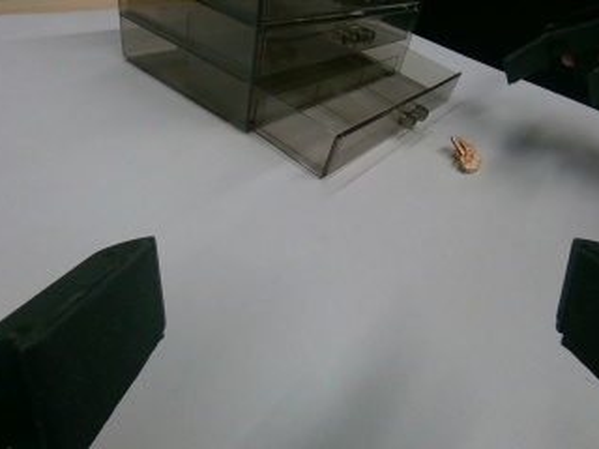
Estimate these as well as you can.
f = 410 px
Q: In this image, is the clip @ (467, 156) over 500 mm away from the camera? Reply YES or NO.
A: NO
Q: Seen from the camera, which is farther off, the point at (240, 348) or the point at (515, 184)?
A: point at (515, 184)
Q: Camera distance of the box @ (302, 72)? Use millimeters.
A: 292
